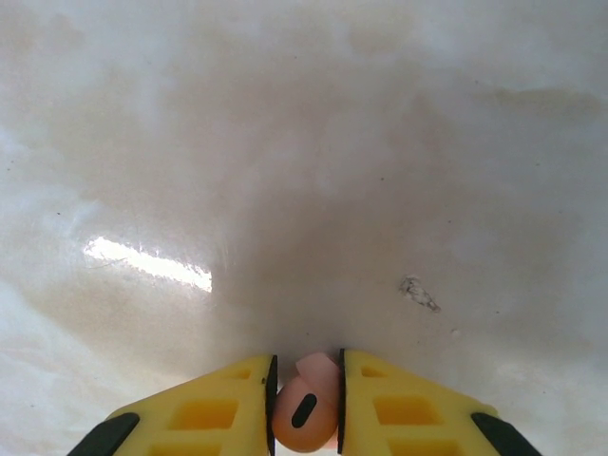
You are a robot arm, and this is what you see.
Find the distance between the pink earbud at [306, 413] and the camera. I need it in centimetres. No need to be exact. Return JSON.
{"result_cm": 8}
Range to point [212, 169] in centimetres? No need to be exact. Return JSON.
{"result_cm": 8}
Estimate the camera's range to point [65, 214]. I need it in centimetres. No need to be exact. Return JSON.
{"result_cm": 8}
Estimate how far the pink earbud at [306, 413] lies from point [209, 351] in the physical scene. I need it in centimetres. No need to be exact. Return JSON.
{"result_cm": 3}
